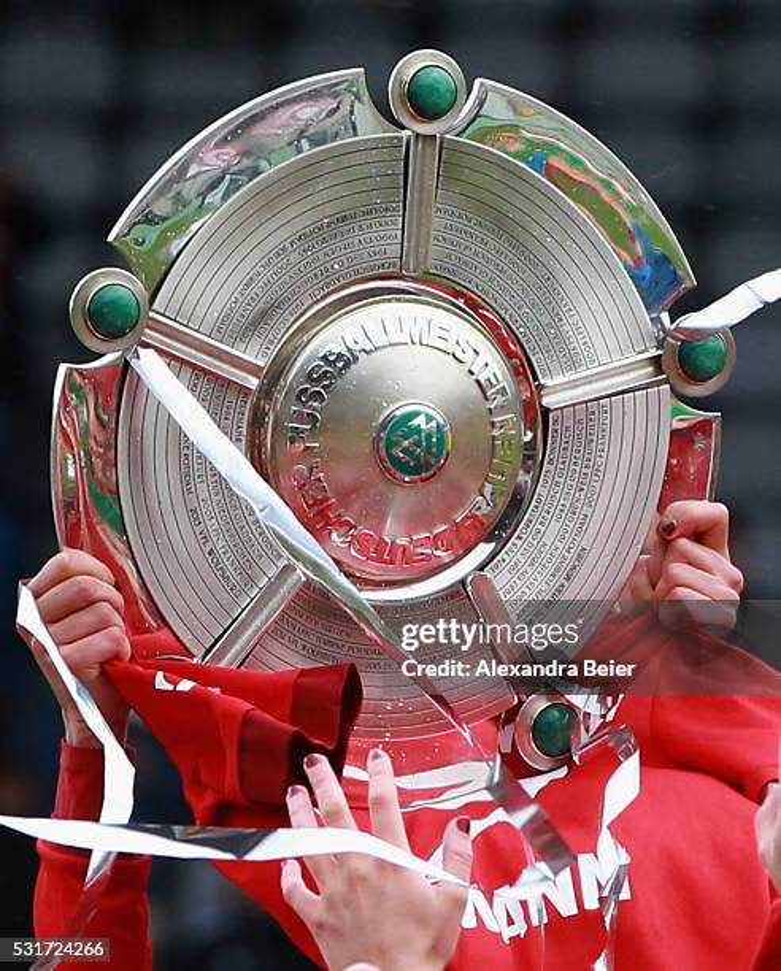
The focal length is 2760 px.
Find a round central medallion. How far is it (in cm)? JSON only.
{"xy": [392, 432], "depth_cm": 194.0}
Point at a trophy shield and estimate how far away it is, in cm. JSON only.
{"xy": [381, 379], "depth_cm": 194.8}
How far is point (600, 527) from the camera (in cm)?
202.0
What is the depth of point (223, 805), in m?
1.916
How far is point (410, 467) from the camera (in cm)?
194.9
